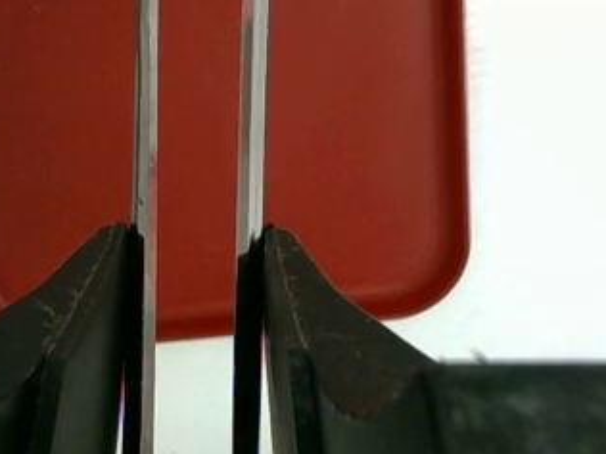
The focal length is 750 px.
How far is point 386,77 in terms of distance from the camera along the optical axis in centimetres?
30.7

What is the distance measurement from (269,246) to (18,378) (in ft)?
0.20

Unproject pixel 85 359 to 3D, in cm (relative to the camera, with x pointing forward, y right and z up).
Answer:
(9.9, -2.9, -1.7)

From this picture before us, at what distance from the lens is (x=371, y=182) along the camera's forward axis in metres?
0.33

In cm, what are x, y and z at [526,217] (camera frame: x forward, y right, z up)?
(34.0, 9.7, 0.5)

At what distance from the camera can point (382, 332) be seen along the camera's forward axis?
0.311 feet

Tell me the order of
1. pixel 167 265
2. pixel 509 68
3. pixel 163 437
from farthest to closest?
pixel 163 437
pixel 167 265
pixel 509 68

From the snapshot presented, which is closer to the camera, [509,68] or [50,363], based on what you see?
[50,363]

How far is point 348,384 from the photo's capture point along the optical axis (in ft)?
0.25

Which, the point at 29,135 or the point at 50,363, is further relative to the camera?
the point at 29,135

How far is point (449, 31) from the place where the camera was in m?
0.30

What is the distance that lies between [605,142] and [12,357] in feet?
0.98

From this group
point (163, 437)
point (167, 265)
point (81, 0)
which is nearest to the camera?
point (81, 0)

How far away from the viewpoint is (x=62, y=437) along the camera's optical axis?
0.09 m

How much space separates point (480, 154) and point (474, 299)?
0.230 ft

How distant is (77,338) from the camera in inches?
3.70

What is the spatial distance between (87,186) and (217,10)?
94mm

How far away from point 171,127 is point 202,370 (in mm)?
120

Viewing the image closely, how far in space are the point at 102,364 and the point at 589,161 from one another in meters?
0.27

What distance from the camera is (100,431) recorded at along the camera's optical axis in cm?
11.2

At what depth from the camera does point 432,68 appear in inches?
12.08

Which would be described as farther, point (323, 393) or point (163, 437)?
point (163, 437)

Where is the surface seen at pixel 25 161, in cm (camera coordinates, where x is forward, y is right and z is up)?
(30.9, -11.8, 2.7)
